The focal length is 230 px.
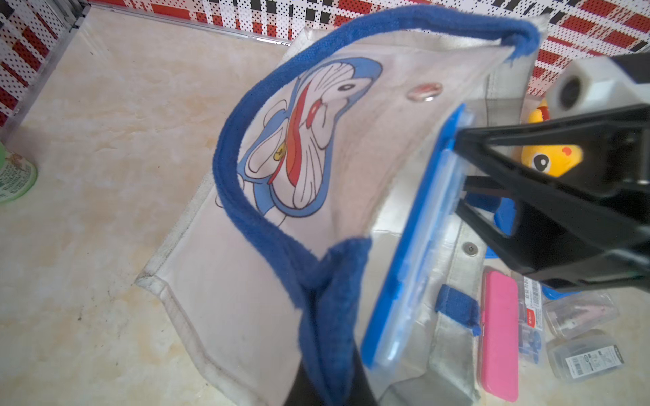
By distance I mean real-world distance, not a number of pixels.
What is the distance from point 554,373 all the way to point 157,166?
2.174 ft

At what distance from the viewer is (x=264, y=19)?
48.8 cm

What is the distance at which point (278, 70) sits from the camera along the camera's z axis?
182 mm

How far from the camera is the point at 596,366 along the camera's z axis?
1.130ft

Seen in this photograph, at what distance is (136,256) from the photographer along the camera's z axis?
11.50 inches

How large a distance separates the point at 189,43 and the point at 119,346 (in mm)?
479

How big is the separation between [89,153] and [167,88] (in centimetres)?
14.9

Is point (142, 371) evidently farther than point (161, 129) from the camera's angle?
No

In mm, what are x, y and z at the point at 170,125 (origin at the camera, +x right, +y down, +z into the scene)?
(-253, -114, 367)

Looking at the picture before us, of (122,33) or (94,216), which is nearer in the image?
(94,216)

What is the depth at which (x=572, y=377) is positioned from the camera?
13.16 inches

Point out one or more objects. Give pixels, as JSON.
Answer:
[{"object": "canvas bag", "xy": [228, 316]}]

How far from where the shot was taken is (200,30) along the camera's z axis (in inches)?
18.10

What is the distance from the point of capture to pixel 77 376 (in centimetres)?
24.3

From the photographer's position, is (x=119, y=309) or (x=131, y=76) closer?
(x=119, y=309)

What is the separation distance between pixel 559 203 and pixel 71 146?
20.75 inches

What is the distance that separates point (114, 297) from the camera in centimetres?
27.3

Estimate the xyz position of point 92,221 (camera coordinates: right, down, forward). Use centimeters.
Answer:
(-30.7, 2.6, 29.6)
